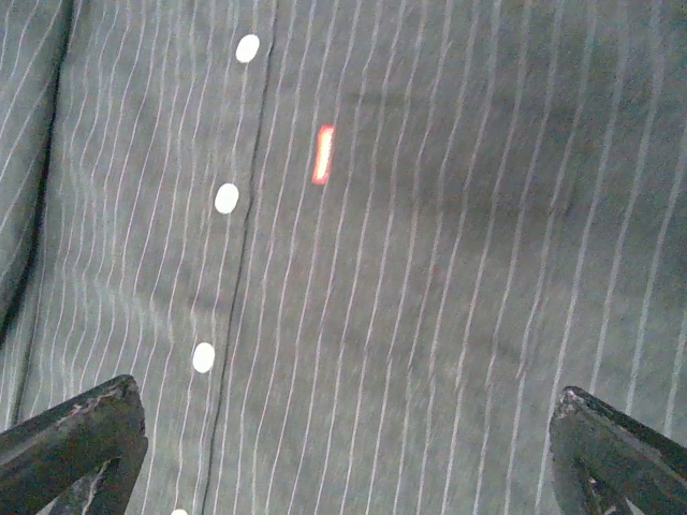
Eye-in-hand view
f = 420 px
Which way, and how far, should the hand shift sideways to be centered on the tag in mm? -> 13 mm to the left or so.
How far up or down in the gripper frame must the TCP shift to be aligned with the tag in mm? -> Estimate: 23 mm up.
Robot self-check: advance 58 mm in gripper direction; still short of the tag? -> Yes
